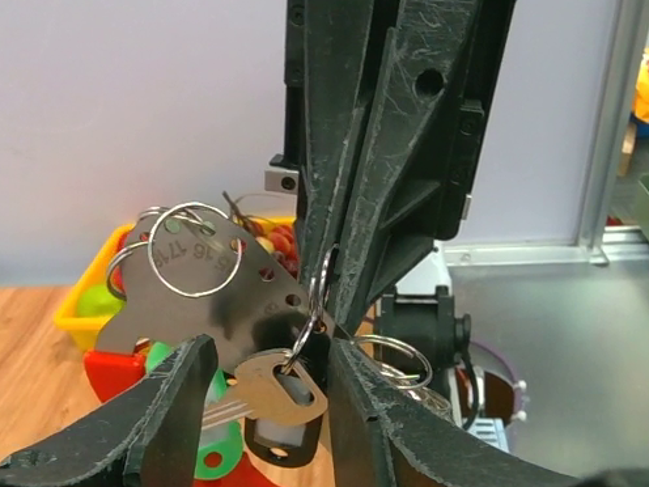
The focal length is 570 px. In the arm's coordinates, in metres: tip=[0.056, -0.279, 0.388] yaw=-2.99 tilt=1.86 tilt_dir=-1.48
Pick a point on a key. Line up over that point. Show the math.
Key: at (258, 399)
Spot straight below the gripper: (265, 350)
Gap right in the image ≈ -0.004 m
Gap up in the image ≈ -0.006 m
Image right, in the arm's axes = (cos(yaw), sin(yaw)) = (cos(-2.99), sin(-2.99)) = (-0.989, -0.151)
Image up, in the arm's axes = (-sin(yaw), cos(yaw)) = (0.151, -0.989)
Move = gap right × image right + gap up × image up = -0.004 × (-0.989, -0.151) + (-0.006) × (0.151, -0.989) = (0.003, 0.007) m
New position = tip + move = (0.056, -0.279) + (0.003, 0.007) = (0.059, -0.272) m
Length of the move = √(0.003² + 0.007²) = 0.008 m
Lined up already (within 0.02 m)? 0.008 < 0.02, so yes
